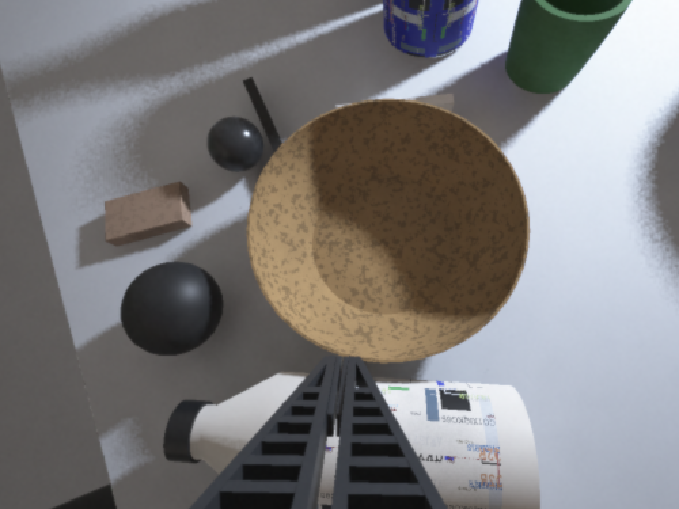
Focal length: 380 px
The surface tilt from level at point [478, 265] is 48 deg.
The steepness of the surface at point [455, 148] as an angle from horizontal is 60 deg.
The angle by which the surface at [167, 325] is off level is 37 deg.
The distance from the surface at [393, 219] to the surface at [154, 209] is 17.3 cm.
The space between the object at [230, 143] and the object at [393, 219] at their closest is 3.5 cm.
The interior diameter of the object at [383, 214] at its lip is 15.7 cm.
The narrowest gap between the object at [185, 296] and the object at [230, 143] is 7.4 cm.
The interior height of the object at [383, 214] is 4.6 cm.
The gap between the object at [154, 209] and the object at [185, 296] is 3.9 cm.
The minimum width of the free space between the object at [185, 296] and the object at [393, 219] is 3.3 cm.
